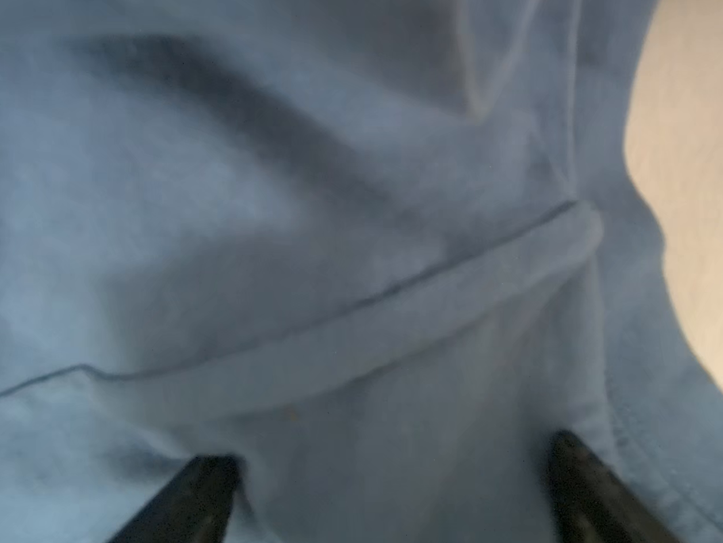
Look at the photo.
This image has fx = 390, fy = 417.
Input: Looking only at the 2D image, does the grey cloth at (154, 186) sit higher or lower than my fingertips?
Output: Higher
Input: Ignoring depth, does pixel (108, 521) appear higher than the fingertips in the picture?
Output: No
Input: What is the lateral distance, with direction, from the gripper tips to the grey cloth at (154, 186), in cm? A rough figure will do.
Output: 5 cm to the left
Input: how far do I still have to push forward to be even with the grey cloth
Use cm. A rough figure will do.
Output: 1 cm
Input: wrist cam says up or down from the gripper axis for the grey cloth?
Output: Up
